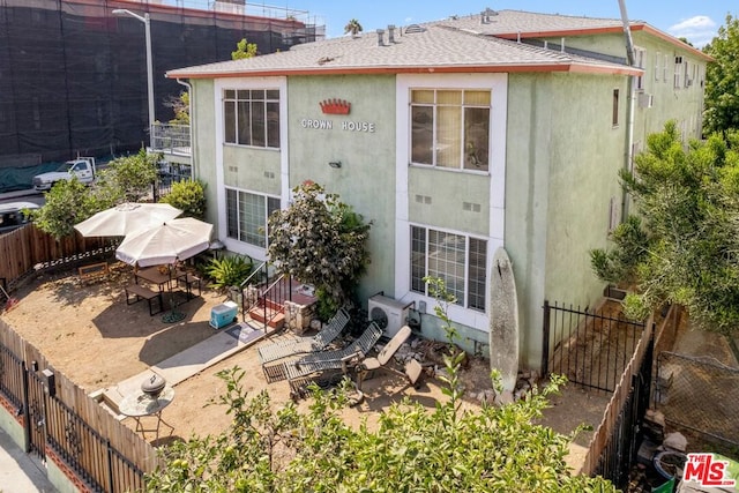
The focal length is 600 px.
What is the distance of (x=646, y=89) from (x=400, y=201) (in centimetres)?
1105

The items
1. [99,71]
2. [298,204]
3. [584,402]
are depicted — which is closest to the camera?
[584,402]

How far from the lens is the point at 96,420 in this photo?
8.52 metres

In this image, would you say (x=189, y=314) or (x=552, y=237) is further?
(x=189, y=314)

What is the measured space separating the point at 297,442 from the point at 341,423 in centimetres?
52

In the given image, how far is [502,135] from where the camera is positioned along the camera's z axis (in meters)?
12.3

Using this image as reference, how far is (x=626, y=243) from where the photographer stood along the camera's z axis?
10938 mm

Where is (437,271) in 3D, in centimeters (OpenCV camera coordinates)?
(157, 59, 1395)

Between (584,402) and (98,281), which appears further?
(98,281)

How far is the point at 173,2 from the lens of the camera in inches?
1753

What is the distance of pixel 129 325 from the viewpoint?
627 inches

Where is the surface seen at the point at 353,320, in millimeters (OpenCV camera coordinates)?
(-392, 1858, 15055)

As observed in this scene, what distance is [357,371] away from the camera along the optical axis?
42.2 feet

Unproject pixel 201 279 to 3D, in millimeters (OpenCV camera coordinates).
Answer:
(-5281, 1053, 18828)

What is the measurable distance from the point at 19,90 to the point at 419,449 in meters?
40.9

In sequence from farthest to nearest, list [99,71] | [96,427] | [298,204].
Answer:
[99,71] > [298,204] > [96,427]

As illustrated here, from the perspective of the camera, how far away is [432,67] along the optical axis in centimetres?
1259

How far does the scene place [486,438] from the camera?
4.90 metres

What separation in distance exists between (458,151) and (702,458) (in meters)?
7.75

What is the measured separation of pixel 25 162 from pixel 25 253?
73.6 ft

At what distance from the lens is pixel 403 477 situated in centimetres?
426

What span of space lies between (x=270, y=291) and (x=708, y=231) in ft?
36.7

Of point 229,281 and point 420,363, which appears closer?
point 420,363
